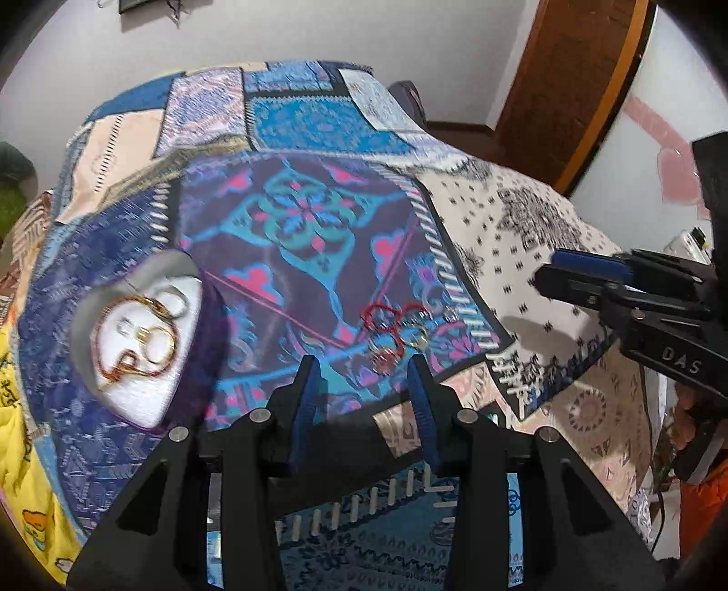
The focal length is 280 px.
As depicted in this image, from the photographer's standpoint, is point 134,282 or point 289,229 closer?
point 134,282

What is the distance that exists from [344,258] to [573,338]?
16.6 centimetres

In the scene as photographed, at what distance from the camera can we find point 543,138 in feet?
4.398

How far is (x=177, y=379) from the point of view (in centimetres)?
9.7

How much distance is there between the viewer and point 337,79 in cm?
50.6

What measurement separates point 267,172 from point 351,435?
202mm

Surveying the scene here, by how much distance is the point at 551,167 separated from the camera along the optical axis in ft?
4.513

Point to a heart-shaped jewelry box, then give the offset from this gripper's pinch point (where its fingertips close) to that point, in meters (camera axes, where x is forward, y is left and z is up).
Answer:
(146,337), offset (-0.019, 0.114, 0.012)

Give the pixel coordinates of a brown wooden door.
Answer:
(573, 82)

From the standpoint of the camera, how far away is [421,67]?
1.198 metres

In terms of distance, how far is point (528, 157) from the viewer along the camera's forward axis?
1520mm

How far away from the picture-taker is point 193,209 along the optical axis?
0.171 meters

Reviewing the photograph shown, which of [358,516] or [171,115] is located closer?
[358,516]

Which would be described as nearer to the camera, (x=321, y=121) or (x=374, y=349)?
(x=374, y=349)

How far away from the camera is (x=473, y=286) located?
0.681 feet

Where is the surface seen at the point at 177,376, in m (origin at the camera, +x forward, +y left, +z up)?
(0.097, 0.081, -0.036)

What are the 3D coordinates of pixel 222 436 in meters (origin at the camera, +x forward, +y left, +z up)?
(0.068, 0.043, -0.043)

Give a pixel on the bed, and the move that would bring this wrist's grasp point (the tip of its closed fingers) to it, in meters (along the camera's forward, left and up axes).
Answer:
[319, 218], offset (0.055, 0.031, 0.086)

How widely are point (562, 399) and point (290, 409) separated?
0.162 m

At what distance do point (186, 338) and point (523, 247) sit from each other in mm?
241
